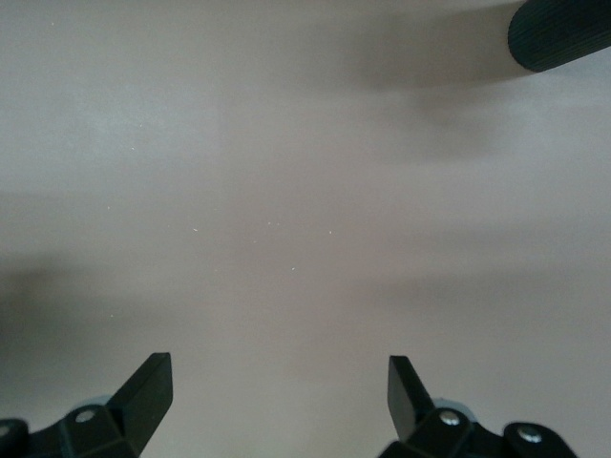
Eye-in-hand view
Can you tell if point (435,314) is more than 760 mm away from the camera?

nope

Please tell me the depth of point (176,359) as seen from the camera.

587 mm

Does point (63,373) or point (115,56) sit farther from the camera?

point (63,373)

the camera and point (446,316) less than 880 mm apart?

yep

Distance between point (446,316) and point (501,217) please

172 mm

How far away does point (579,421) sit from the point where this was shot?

609 mm

